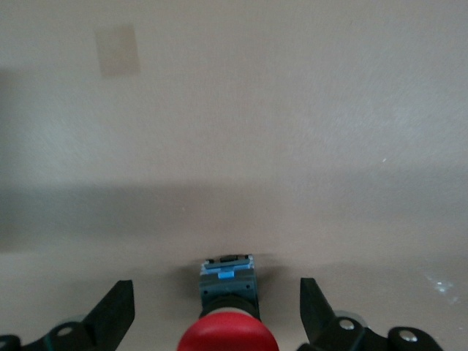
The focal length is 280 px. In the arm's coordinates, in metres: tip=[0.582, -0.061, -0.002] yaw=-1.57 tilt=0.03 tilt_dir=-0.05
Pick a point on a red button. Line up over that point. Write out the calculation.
Red button: at (227, 332)
Where the gripper would land: (218, 285)
Error right in the picture ≈ 0.007 m
Error up in the picture ≈ 0.007 m (measured in the arm's xy plane; from this camera angle, the point appears below the landing spot)
Picture right, in the arm's axes = (cos(yaw), sin(yaw)) = (cos(-1.57), sin(-1.57)) = (0.001, -1.000)
Picture up, in the arm's axes = (-sin(yaw), cos(yaw)) = (1.000, 0.001)
Move = error right × picture right + error up × picture up = 0.007 × (0.001, -1.000) + 0.007 × (1.000, 0.001) = (0.007, -0.007) m
Goal = tip + move = (0.582, -0.061) + (0.007, -0.007) = (0.589, -0.068) m
Length of the move = √(0.007² + (-0.007)²) = 0.010 m
Lined up before moving (within 0.02 m)? 0.010 < 0.02, so yes
